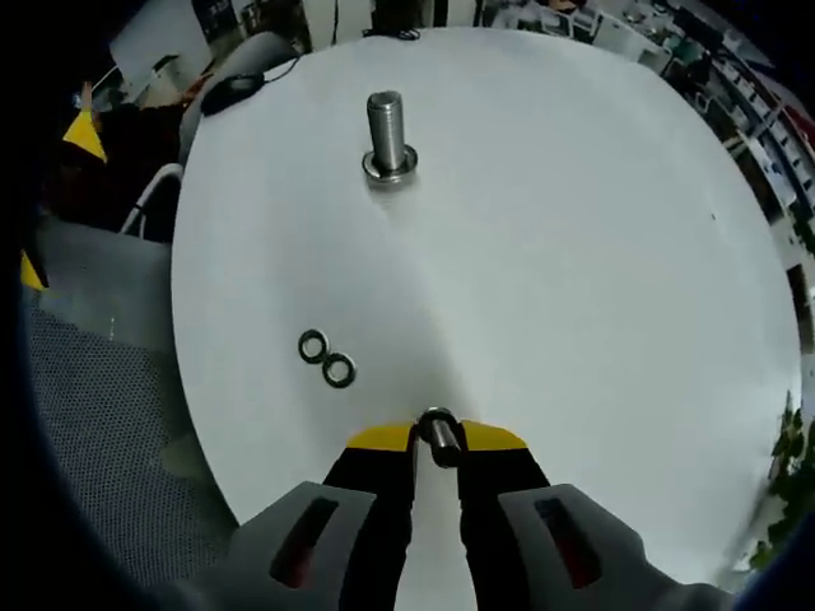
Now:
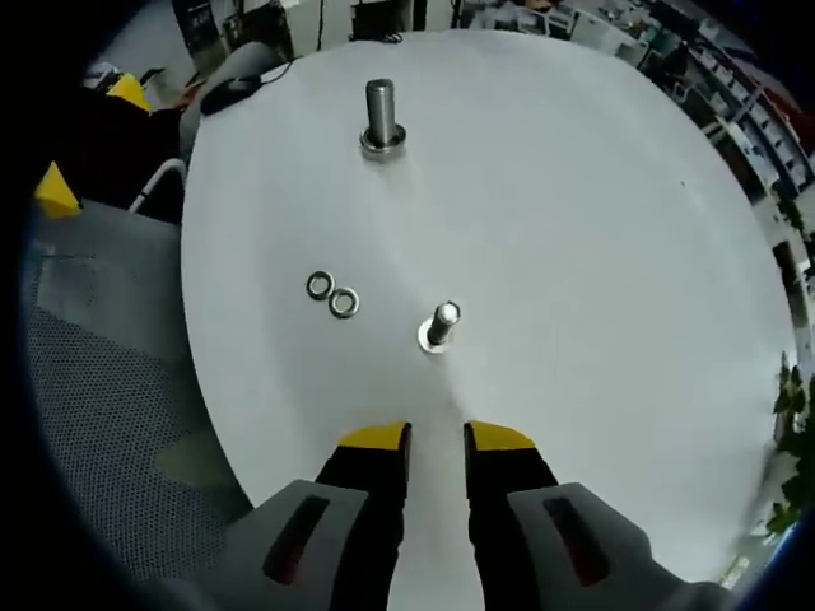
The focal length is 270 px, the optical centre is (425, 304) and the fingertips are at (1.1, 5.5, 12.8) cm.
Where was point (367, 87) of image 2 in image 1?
[369, 103]
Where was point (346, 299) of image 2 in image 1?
[341, 366]
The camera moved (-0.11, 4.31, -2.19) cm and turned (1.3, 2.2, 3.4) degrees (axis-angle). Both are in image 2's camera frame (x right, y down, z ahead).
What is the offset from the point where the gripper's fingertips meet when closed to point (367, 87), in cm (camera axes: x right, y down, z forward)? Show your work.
Same point in image 1: (369, 103)
Lens distortion: too large to triangulate
Depth ≈ 13.3 cm
Right of the camera ≈ -3.9 cm
Down from the camera ≈ -14.5 cm
From the fingertips = (right, down, depth) − fingertips = (-3.9, -14.5, 13.3) − (1.1, 5.5, 12.8) = (-5.0, -20.0, 0.5) cm
Is that point where the fingertips would close? no
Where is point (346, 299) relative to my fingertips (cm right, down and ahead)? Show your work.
Same point in image 1: (341, 366)
Lens distortion: small
Corrected for the turn = (341, 366) rotated by (-1.3, -2.2, -3.4) degrees = (333, 379)
Disparity in y = 379 − 299 = 80 px
Pixels from centre = 379 − 304 = 75 px
Depth = (focal length × move down − pixels from centre × move ahead) ÷ disparity = (270 × 4.31 − 75 × (-2.19)) ÷ 80 = (1163.7 − (-164.25)) ÷ 80 = 1327.95 ÷ 80 = 16.6 cm
Right of the camera ≈ -5.0 cm
Down from the camera ≈ -0.3 cm
From the fingertips = (right, down, depth) − fingertips = (-5.0, -0.3, 16.6) − (1.1, 5.5, 12.8) = (-6.1, -5.8, 3.8) cm
Is that point where the fingertips would close? no
